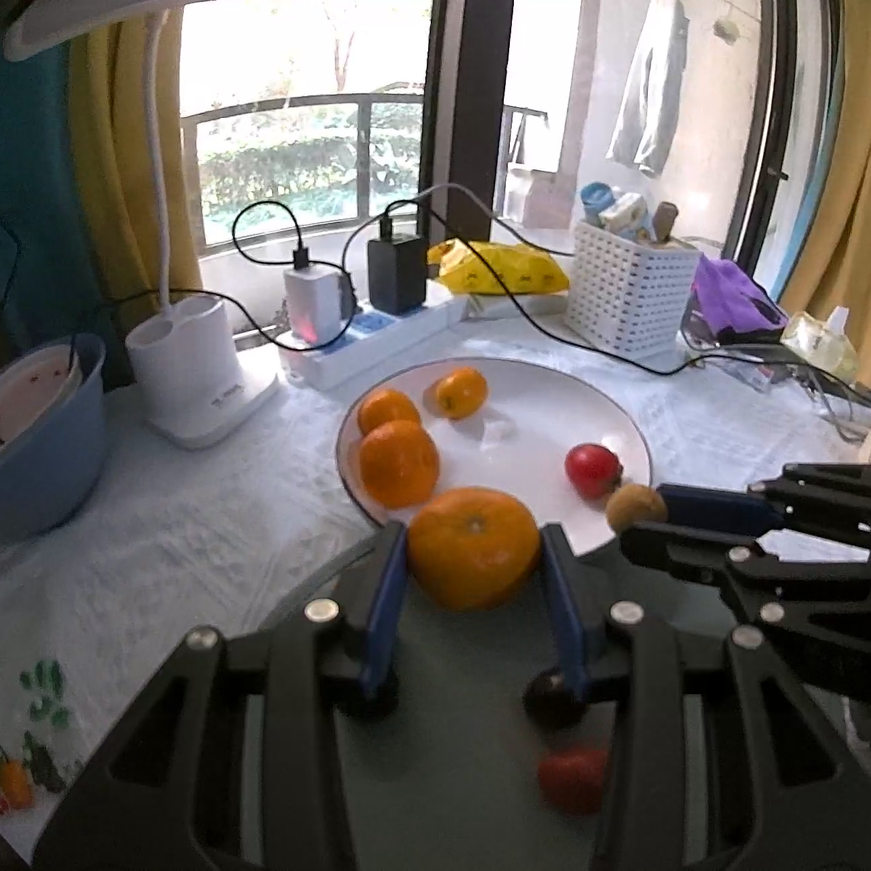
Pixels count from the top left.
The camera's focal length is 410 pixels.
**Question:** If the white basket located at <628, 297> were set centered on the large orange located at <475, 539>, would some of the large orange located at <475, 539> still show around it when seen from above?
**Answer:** No

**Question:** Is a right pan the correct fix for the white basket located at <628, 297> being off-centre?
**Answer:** Yes

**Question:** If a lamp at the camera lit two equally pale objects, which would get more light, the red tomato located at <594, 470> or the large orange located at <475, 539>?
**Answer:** The large orange

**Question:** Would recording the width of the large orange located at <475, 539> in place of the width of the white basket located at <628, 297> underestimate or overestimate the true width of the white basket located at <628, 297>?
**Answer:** Underestimate

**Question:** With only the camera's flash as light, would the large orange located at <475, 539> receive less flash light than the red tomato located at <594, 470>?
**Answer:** No

